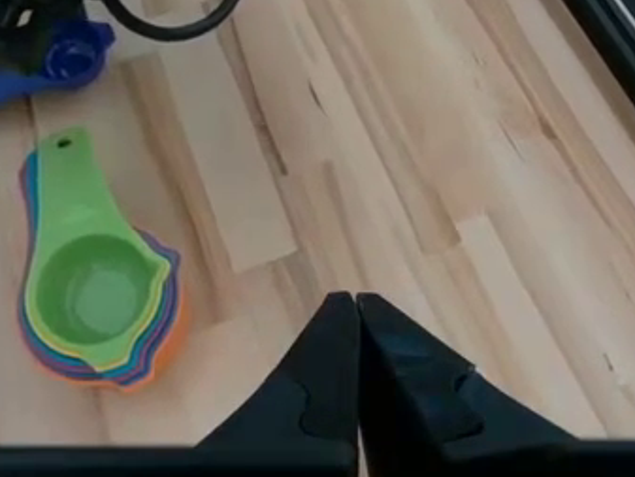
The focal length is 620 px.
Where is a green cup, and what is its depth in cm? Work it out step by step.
Location: (100, 293)
Edge pixels: (33, 245), (159, 254)
Span in the image = √((159 - 33)² + (254 - 245)²) = 126 px
Physical span ≈ 6.3 cm
Distance = focal length · physical span / span in the image = 620 · 6.3 / 126 = 31.0 cm
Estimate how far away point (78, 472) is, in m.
0.04
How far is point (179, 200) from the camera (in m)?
0.39
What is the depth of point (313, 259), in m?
0.38
